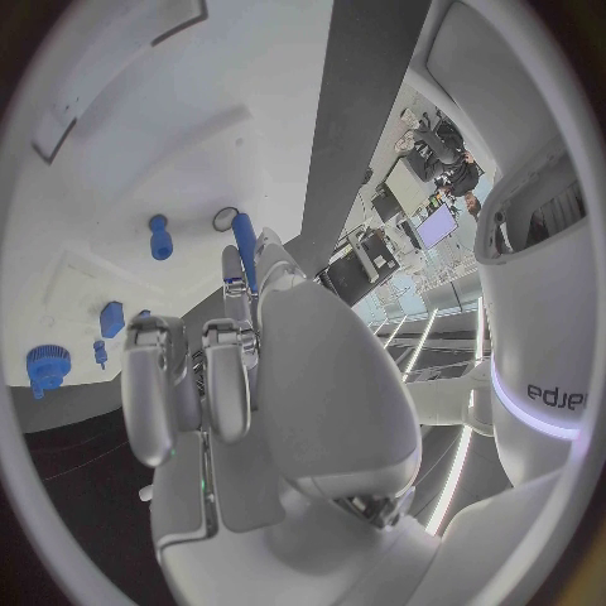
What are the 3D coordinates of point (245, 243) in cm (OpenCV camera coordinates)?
(-4.1, -3.7, 12.7)

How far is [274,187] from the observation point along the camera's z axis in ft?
0.43

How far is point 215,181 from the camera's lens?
91 millimetres

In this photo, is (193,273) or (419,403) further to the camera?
(419,403)

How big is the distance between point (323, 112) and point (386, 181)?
247.4 centimetres

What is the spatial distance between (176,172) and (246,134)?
4.4cm

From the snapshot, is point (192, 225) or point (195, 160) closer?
point (195, 160)

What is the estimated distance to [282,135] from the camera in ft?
0.31

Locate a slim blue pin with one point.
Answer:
(243,246)

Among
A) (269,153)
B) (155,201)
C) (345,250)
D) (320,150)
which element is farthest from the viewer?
(345,250)

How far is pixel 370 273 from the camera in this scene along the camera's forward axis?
121.1 centimetres

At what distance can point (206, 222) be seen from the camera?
4.42 inches

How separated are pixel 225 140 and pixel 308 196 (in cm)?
12.0

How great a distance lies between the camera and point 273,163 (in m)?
0.11

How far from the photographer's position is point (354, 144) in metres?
0.14

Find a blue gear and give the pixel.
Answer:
(49, 366)

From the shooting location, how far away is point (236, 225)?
12.9 cm

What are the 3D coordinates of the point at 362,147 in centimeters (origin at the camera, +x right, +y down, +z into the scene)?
(7.3, -13.8, 15.1)

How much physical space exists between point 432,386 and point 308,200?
16.75 inches
